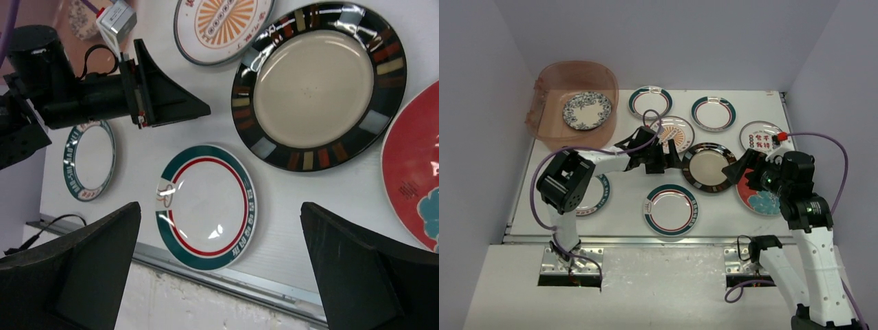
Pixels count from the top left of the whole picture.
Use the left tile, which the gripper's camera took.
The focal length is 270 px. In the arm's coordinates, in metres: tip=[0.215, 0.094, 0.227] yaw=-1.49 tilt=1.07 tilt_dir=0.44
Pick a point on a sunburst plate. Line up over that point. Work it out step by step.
Sunburst plate: at (223, 24)
Where the gripper would land: (320, 203)
Offset right in the image ≈ -0.140 m
Offset up in the image ≈ 0.296 m
Image right, in the arm's axes = (cos(yaw), sin(yaw)) = (cos(-1.49), sin(-1.49)) = (0.081, -0.997)
Image up, in the arm's axes = (-sin(yaw), cos(yaw)) = (0.997, 0.081)
Move = offset right × image right + offset up × image up = -0.140 × (0.081, -0.997) + 0.296 × (0.997, 0.081) = (0.284, 0.164) m
Goal = tip + move = (0.215, 0.094) + (0.284, 0.164) = (0.499, 0.258) m
Length of the move = √(0.284² + 0.164²) = 0.328 m
Lined up before the move (within 0.02 m)? 0.328 ≥ 0.02, so no
